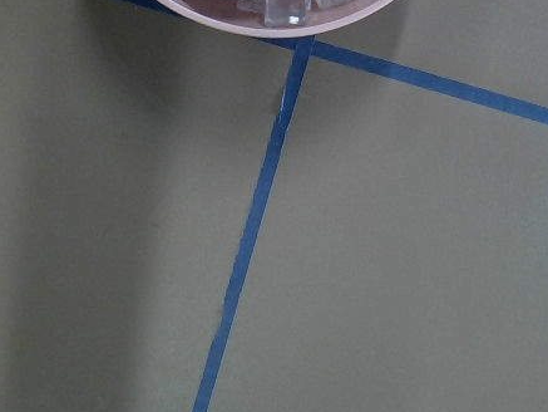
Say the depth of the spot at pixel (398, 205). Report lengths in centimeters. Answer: 39.1cm
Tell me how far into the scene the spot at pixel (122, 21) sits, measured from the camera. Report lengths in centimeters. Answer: 36.8cm
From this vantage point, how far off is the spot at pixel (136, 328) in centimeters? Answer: 39.6cm
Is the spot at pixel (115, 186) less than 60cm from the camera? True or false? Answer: true
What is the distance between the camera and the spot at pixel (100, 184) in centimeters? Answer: 38.2cm
